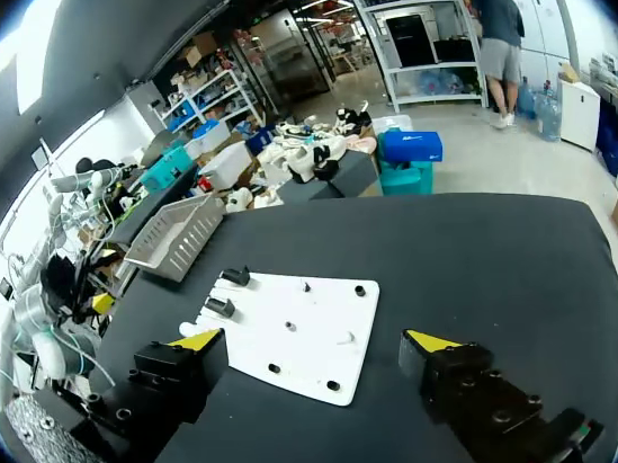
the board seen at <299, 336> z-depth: 0.279 meters
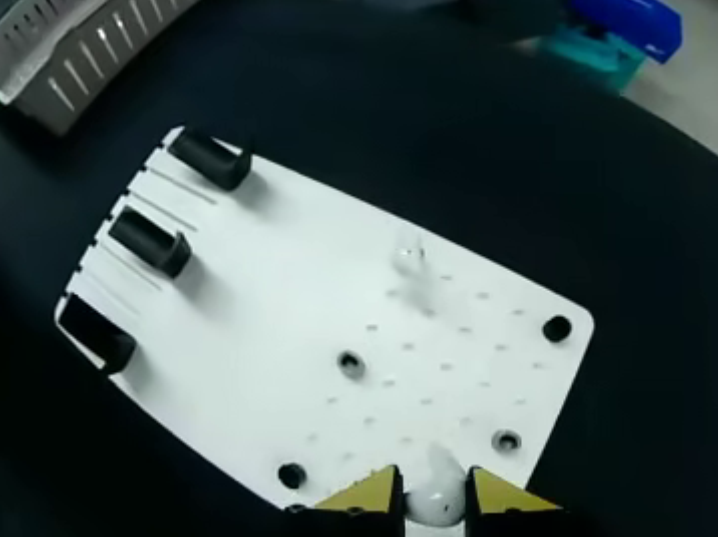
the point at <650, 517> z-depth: 0.153 meters
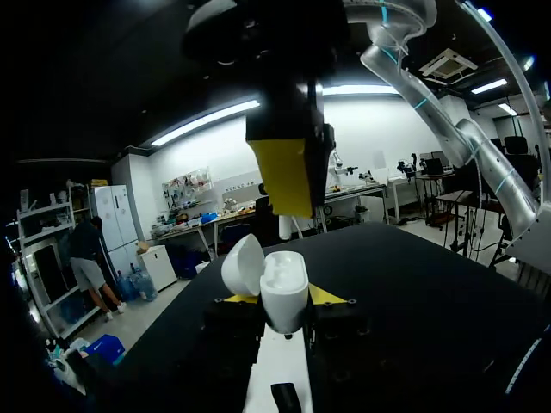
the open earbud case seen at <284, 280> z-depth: 0.090 meters
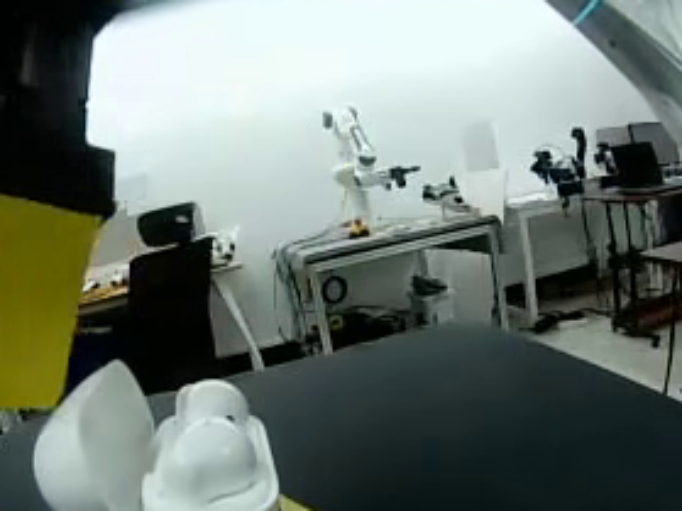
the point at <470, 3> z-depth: 3.290 meters
